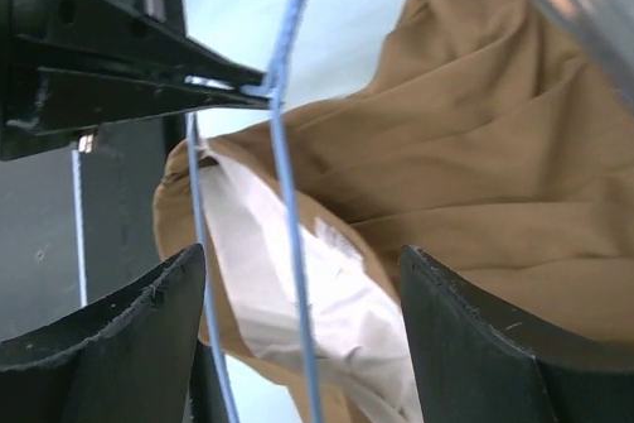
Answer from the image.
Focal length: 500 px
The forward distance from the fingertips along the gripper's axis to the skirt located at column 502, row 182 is fourteen centimetres.
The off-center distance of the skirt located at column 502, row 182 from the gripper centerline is fourteen centimetres right.
